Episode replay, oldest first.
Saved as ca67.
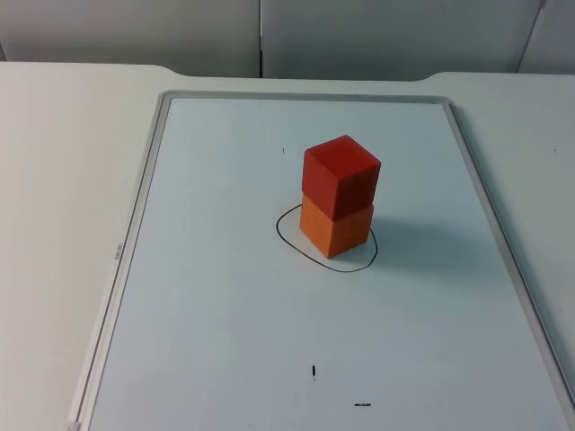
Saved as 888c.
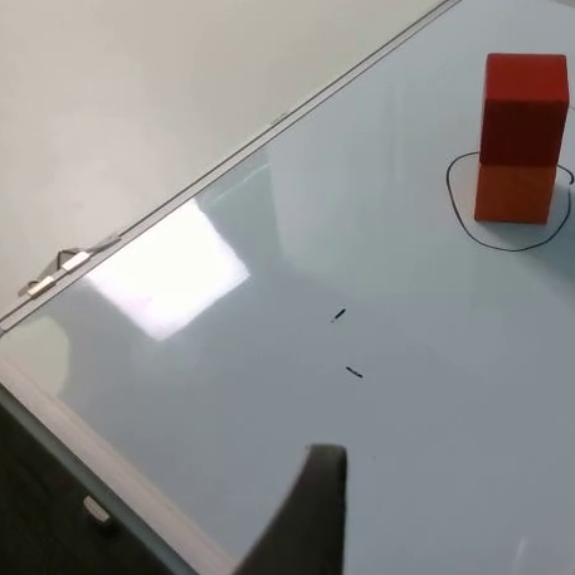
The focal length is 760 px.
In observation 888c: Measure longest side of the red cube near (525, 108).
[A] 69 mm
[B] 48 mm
[A]
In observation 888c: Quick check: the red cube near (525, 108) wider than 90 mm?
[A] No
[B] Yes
[A]
